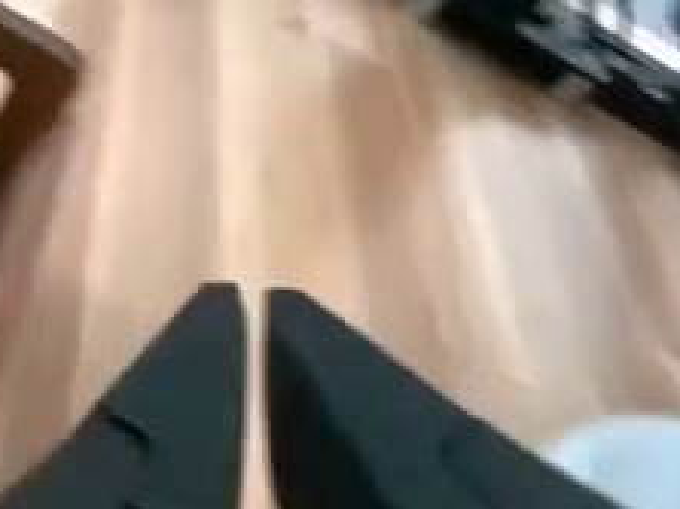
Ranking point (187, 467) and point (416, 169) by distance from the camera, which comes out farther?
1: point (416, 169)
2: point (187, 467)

1

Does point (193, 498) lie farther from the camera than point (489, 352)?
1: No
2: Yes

1

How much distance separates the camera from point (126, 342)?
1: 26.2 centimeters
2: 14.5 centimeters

1

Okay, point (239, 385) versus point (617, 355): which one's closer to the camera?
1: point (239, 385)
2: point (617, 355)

1

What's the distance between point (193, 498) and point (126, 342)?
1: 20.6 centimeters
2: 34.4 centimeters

1

